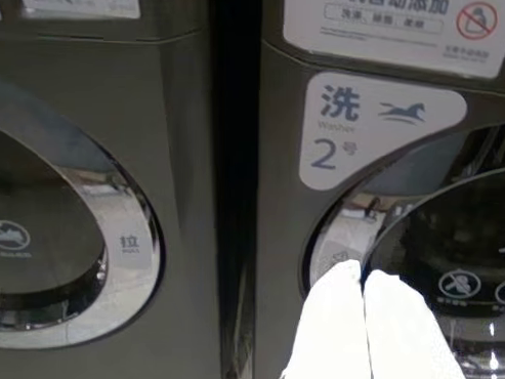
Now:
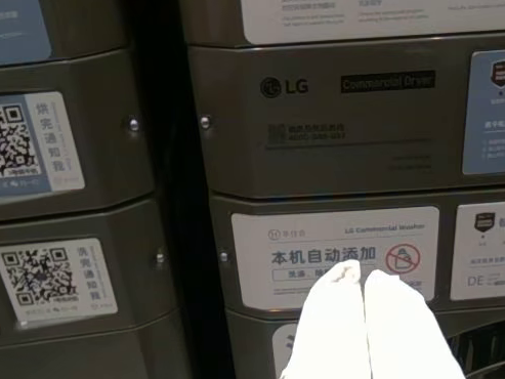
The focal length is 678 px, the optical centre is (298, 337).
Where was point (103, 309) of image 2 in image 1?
[123, 12]
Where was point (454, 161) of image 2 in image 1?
out of view
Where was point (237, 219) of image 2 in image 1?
out of view
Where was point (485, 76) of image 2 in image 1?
out of view
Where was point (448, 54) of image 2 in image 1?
out of view
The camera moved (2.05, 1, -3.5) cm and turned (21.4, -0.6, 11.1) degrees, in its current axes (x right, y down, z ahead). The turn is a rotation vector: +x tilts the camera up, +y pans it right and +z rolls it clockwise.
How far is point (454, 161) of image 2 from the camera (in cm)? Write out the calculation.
In image 1: out of view, so can't triangulate
Depth by eye ≈ 58.7 cm
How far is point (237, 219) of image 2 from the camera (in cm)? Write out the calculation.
In image 1: out of view, so can't triangulate
Depth by eye ≈ 63.0 cm
